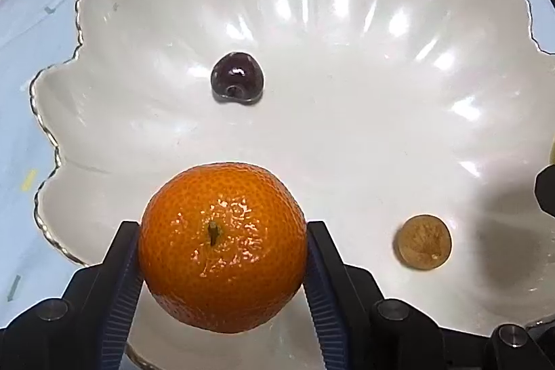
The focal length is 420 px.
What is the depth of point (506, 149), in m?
0.202
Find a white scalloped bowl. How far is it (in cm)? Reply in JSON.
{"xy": [413, 91], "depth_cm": 24.4}
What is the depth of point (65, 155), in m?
0.173
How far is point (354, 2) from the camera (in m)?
0.259
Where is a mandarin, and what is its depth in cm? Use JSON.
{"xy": [224, 229], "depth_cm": 9.6}
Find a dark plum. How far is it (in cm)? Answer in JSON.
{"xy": [235, 76], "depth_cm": 22.9}
